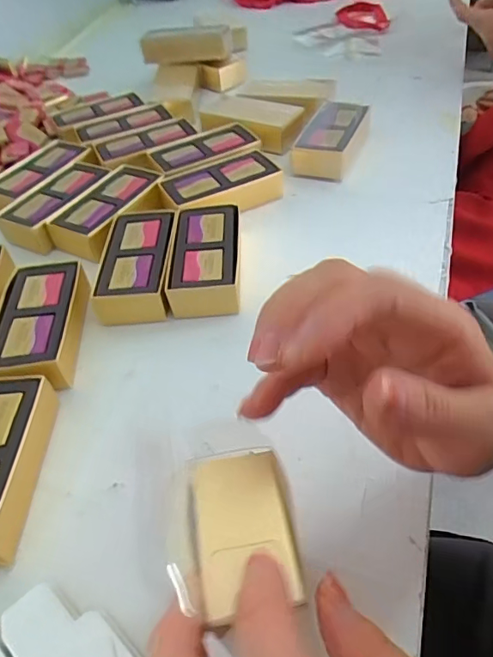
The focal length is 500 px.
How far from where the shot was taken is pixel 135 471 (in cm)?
31.7

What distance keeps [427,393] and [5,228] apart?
0.443 m

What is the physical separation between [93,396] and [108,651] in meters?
0.168

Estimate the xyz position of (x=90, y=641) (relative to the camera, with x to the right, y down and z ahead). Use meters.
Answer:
(-0.074, 0.149, 0.235)

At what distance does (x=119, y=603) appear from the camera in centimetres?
25.9

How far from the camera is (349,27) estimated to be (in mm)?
821

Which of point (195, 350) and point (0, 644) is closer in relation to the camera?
point (0, 644)

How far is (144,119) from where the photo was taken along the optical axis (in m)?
0.607

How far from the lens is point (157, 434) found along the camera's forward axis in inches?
13.20

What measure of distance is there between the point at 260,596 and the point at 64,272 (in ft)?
1.110

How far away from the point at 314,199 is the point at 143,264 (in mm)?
198

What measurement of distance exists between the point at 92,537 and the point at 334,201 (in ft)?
1.218

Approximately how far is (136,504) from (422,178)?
416 mm

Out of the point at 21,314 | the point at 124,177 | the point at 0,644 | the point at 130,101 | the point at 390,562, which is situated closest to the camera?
the point at 0,644

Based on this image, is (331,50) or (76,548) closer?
(76,548)

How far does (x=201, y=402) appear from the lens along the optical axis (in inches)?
13.85

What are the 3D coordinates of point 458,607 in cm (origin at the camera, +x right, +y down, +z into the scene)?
(17.4, 23.0, 40.4)

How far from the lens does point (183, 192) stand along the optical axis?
488mm

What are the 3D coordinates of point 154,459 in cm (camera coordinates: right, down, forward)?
(-6.0, 8.6, 32.3)

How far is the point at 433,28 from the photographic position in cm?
76.0

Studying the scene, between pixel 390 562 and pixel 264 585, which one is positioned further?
pixel 390 562

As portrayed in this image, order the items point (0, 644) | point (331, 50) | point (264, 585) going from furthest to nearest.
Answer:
point (331, 50), point (0, 644), point (264, 585)

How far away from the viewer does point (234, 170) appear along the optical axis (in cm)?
50.8
